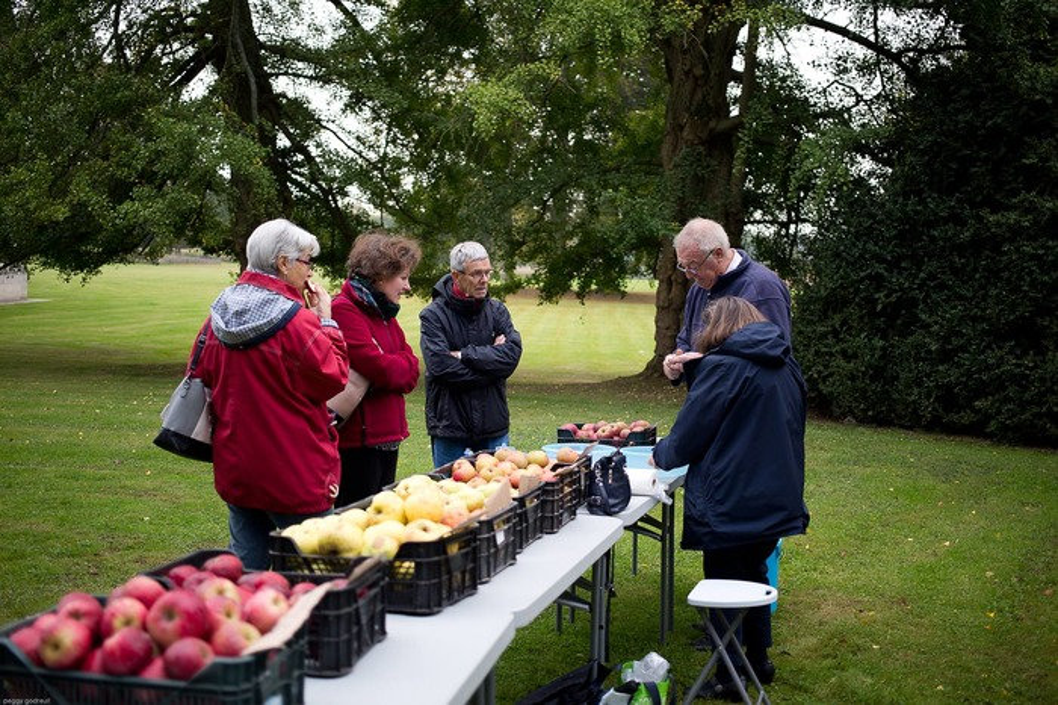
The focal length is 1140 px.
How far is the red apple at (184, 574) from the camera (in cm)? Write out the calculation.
Opposite edges: (167, 573), (197, 573)
Physical span ≈ 8.2 cm
Apparent span = 197 - 167 = 30 px
Depth = focal length · physical span / apparent span = 1140 · 8.2 / 30 = 311.6 cm
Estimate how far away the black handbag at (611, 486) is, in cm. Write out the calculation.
Opposite edges: (614, 450), (611, 516)
Physical span ≈ 30.9 cm
Apparent span = √((614 - 611)² + (516 - 450)²) = 66 px
Depth = focal length · physical span / apparent span = 1140 · 30.9 / 66 = 533.7 cm
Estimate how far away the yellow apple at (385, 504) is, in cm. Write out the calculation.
Opposite edges: (366, 510), (404, 510)
Physical span ≈ 13.4 cm
Apparent span = 404 - 366 = 38 px
Depth = focal length · physical span / apparent span = 1140 · 13.4 / 38 = 402.0 cm
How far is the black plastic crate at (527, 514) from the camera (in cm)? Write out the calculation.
Opposite edges: (540, 485), (521, 549)
Physical span ≈ 26.9 cm
Apparent span = √((540 - 521)² + (549 - 485)²) = 67 px
Depth = focal length · physical span / apparent span = 1140 · 26.9 / 67 = 457.7 cm
